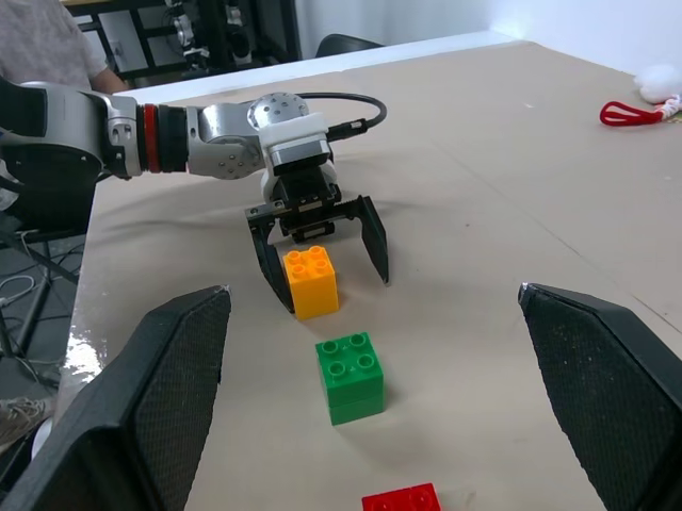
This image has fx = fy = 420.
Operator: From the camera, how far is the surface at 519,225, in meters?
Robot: About 0.363 meters from the camera.
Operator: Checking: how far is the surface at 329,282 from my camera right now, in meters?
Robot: I'd estimate 0.278 meters.
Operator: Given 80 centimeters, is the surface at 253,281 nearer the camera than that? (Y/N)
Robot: Y
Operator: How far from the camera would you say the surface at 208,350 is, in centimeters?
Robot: It's 8.2 centimeters away.
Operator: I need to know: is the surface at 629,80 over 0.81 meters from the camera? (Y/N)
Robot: N
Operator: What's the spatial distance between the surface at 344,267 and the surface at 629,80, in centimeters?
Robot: Close to 57.5 centimeters.
